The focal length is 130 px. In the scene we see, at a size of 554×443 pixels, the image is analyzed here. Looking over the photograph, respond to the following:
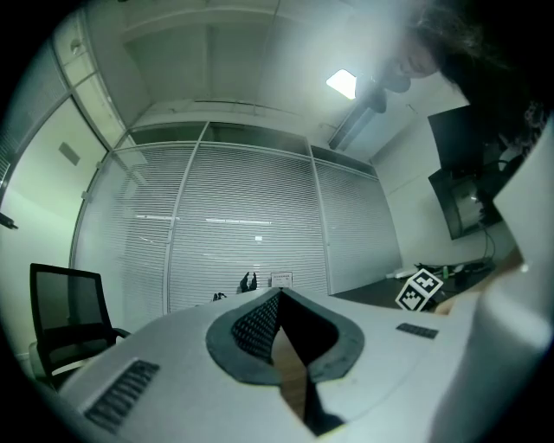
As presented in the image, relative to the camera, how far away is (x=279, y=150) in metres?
1.370

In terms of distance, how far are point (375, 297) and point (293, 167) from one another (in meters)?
1.412

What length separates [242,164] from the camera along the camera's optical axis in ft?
3.980

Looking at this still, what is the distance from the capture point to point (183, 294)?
73.8 centimetres

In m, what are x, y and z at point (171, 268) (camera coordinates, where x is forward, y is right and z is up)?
(0.771, -0.794, -0.342)

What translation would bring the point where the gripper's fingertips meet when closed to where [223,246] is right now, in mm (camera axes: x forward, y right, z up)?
(824, -431, -128)

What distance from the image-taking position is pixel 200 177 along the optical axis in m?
1.050

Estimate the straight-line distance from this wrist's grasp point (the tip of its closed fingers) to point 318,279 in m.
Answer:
1.095

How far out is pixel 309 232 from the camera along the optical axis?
1.173 meters

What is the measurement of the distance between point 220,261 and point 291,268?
552 mm

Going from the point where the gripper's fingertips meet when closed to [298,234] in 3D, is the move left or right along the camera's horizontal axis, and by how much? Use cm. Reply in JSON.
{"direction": "right", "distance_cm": 15.4}

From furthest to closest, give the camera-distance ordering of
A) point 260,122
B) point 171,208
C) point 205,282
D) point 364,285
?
point 260,122
point 364,285
point 171,208
point 205,282

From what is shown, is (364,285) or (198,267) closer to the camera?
(198,267)

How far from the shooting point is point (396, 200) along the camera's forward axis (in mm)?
1542

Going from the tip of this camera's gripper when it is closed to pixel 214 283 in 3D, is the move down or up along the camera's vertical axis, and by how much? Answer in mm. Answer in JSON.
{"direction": "down", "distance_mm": 386}

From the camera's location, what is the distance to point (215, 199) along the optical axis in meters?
1.029

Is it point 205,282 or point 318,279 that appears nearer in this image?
point 205,282

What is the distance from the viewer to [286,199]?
121.5cm

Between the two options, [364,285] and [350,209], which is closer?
[364,285]

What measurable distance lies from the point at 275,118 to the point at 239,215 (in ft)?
5.374

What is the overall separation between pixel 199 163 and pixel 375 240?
2113mm

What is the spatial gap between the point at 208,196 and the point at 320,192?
1.101 m

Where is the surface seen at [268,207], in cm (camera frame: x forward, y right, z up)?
(114.1, -9.7, 13.3)

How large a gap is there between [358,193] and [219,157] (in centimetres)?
171.2

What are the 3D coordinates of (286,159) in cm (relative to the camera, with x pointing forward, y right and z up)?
(139.0, 7.1, 70.9)

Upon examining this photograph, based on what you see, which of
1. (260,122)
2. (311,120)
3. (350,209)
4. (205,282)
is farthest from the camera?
(311,120)

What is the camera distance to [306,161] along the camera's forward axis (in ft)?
4.834
